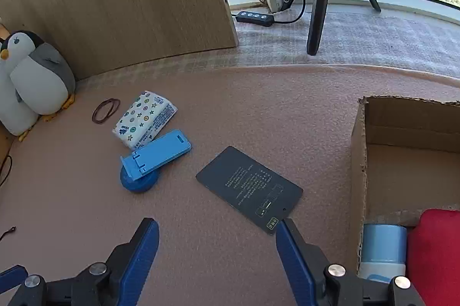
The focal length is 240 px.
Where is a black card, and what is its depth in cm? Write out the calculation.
Position in the image: (248, 185)
Edges: (234, 206), (264, 166)
Apparent span = √((264 − 234)² + (206 − 166)²) = 50 px
Actual span ≈ 4.8 cm
Distance from the camera = focal length × actual span ÷ apparent span = 240 × 4.8 ÷ 50 = 23.0 cm
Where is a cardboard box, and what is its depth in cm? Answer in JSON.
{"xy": [419, 154], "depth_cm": 17.0}
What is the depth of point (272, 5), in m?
0.340
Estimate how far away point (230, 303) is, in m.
0.180
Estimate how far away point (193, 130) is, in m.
0.279
